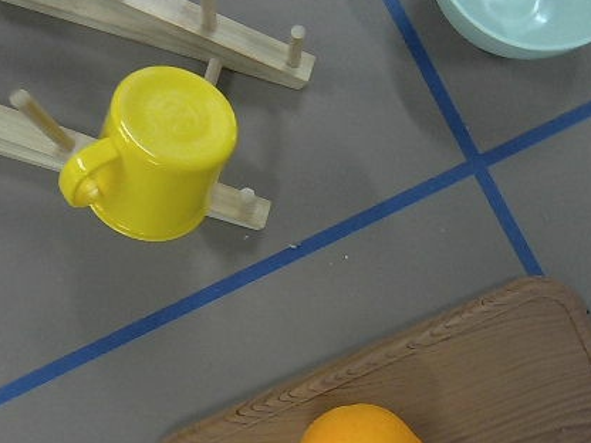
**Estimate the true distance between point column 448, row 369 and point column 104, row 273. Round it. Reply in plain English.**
About 22 centimetres, straight-line.

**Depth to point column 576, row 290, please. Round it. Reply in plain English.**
Its depth is about 43 centimetres.

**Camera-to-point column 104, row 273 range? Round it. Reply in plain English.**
Looks like 40 centimetres.

